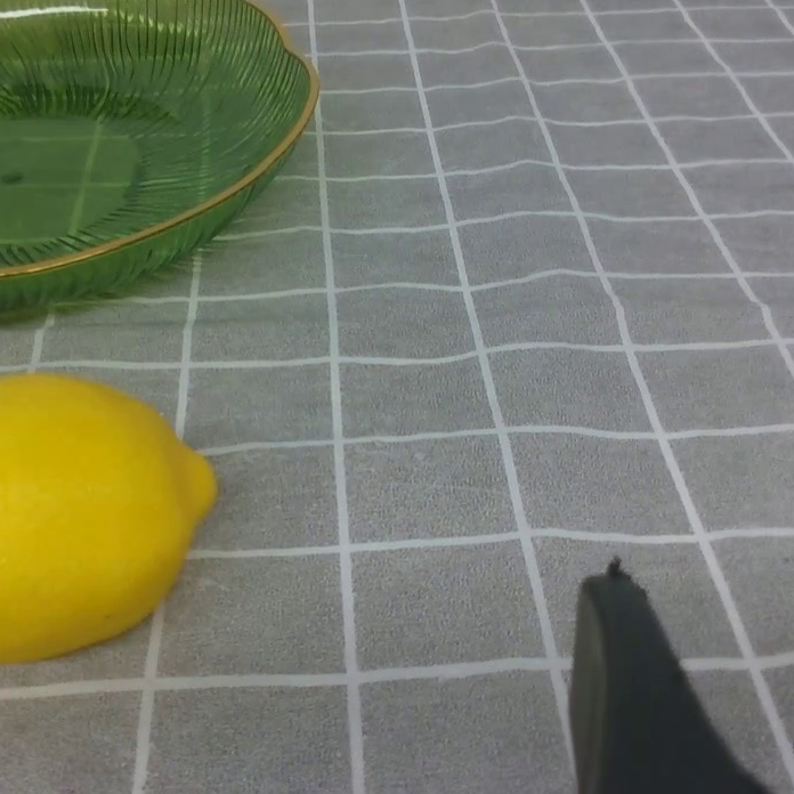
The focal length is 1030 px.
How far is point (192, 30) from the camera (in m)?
0.447
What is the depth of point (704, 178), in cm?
40.3
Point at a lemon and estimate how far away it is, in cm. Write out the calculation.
Pixel: (7, 510)
Edge pixels: (9, 377), (9, 662)
Size in the image = 662 − 377 = 285 px
Actual size ≈ 6.4 cm
Distance = focal length × actual size / size in the image = 1030 × 6.4 / 285 = 23.1 cm
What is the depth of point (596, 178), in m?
0.406
